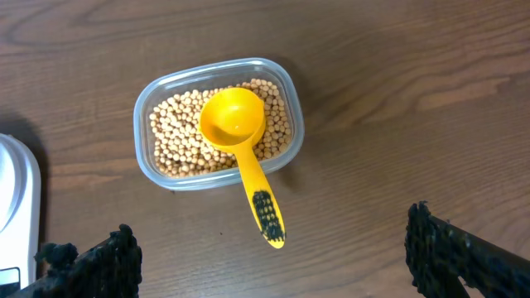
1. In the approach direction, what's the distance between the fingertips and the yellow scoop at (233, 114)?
Around 20.1 cm forward.
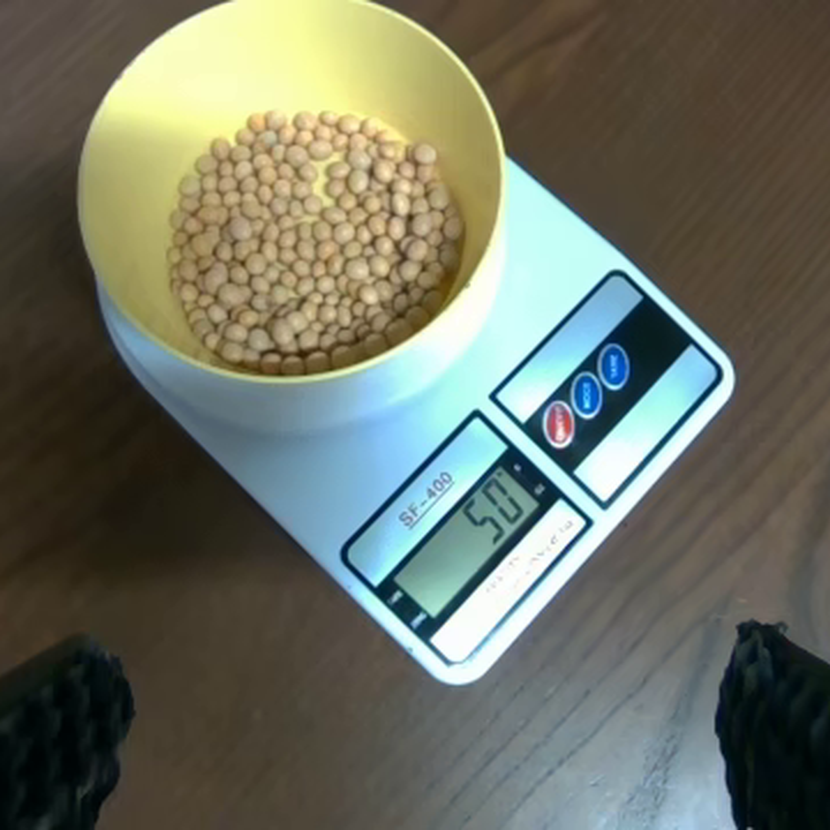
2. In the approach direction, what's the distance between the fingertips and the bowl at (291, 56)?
Around 19.6 cm forward.
